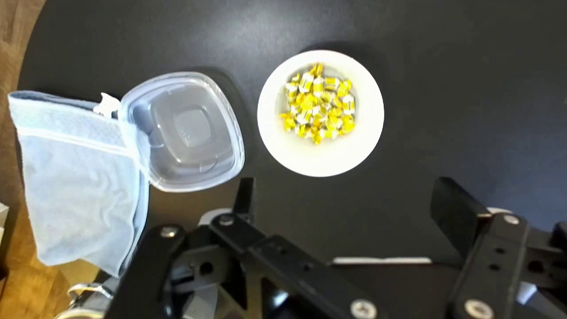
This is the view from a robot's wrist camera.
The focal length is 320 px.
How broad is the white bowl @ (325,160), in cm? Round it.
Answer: 16 cm wide.
